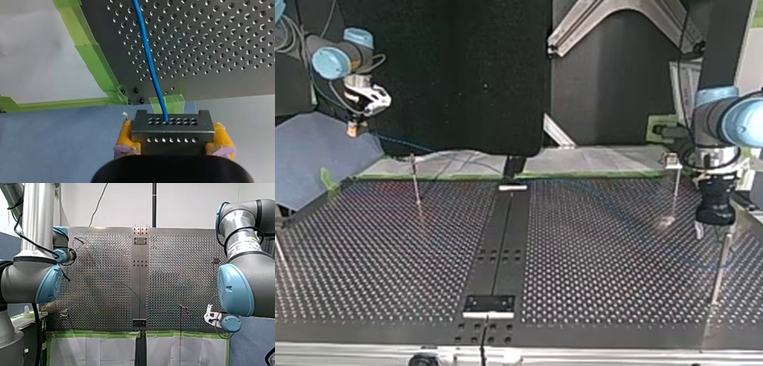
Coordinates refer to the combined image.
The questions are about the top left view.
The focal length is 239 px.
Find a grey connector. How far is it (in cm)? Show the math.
Position in the image: (171, 126)
Edge pixels: (132, 132), (214, 132)
Size in the image = 214 - 132 = 82 px
Actual size ≈ 4.0 cm
Depth = focal length × actual size / size in the image = 239 × 4.0 / 82 = 11.7 cm
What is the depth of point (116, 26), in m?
0.371
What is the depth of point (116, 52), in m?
0.408
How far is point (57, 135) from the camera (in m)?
0.652
